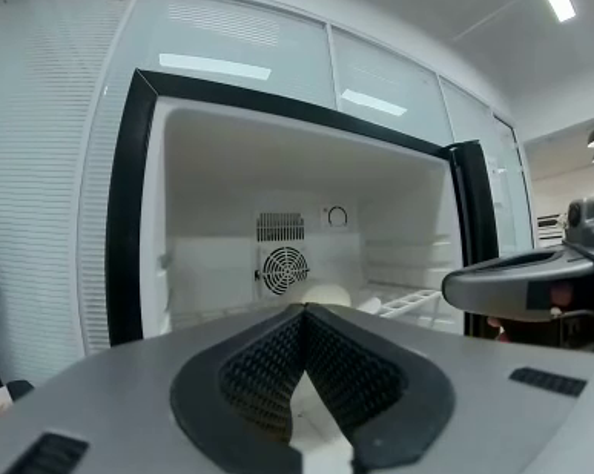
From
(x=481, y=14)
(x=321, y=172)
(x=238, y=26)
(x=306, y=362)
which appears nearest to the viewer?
(x=306, y=362)

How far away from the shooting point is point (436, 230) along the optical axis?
0.315m

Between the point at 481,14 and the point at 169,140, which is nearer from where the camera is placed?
the point at 169,140

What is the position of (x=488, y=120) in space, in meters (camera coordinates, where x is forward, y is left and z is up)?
(1.814, -2.058, 1.156)

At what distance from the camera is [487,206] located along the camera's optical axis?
10.75 inches

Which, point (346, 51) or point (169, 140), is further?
point (346, 51)

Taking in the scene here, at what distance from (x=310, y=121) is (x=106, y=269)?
0.184 meters

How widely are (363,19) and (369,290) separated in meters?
1.770

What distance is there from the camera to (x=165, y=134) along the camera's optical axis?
0.145m

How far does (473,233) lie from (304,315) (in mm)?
304

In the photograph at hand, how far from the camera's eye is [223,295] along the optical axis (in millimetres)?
341

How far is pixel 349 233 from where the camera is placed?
0.454 metres

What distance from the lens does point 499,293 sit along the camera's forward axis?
0.380ft

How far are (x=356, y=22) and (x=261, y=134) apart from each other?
168.1 cm

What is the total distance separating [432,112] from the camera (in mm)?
1343

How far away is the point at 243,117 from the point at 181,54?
3.231 feet

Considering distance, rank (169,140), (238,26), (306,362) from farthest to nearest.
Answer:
1. (238,26)
2. (169,140)
3. (306,362)

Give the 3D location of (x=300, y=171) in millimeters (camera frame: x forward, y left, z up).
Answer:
(275, -4, 81)

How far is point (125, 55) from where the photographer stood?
631mm

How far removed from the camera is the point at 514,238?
189.0cm

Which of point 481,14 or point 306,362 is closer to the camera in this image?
point 306,362

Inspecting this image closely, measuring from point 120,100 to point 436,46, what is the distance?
250.1 centimetres

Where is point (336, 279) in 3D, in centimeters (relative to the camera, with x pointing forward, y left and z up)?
(43.6, -7.4, -8.2)
